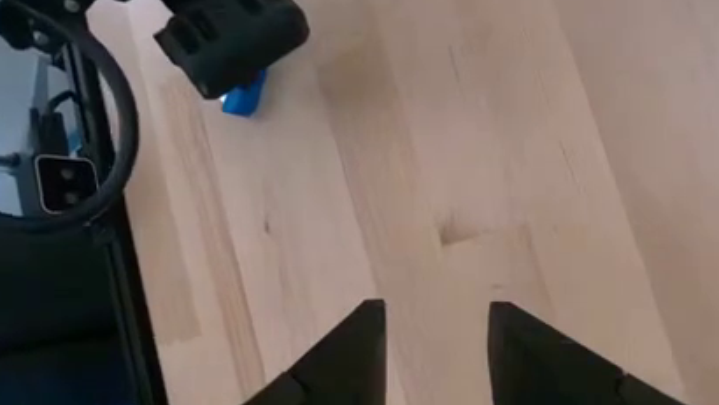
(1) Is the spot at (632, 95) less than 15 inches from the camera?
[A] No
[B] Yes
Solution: B
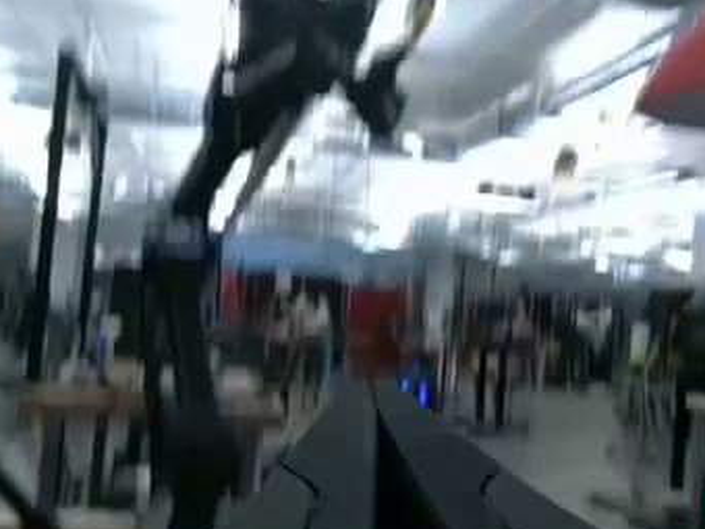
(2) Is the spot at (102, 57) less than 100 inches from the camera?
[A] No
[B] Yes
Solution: A
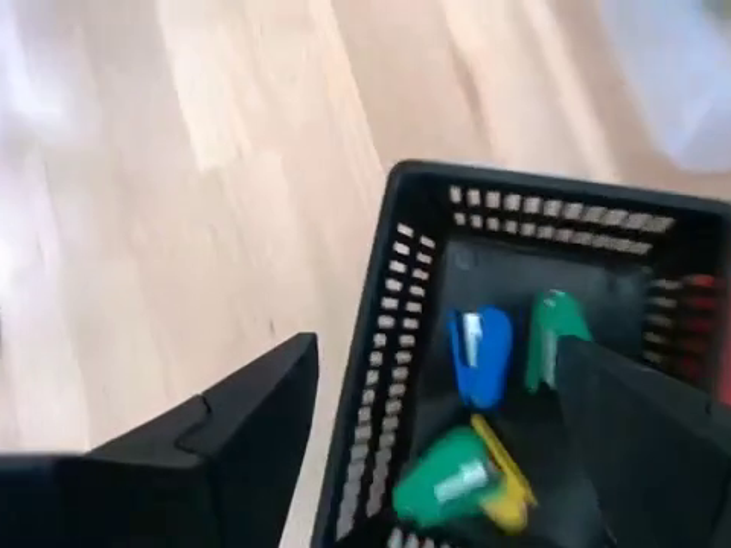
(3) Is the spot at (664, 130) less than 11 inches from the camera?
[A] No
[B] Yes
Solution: B
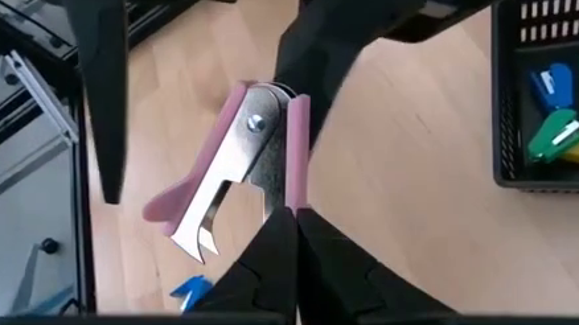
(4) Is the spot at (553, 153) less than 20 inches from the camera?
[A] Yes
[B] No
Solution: A
